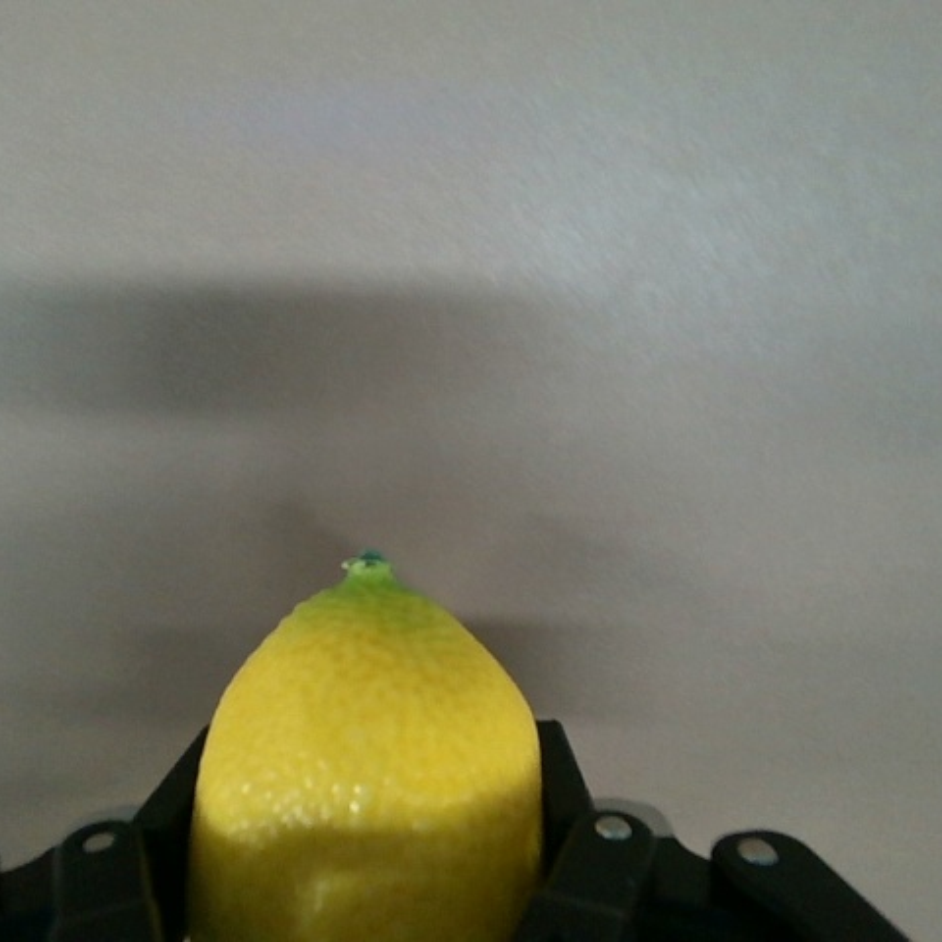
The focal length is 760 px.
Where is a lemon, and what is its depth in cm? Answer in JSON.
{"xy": [369, 813], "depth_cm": 10.6}
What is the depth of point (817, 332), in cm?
17.2
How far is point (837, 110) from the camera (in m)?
0.161
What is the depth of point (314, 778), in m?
0.109
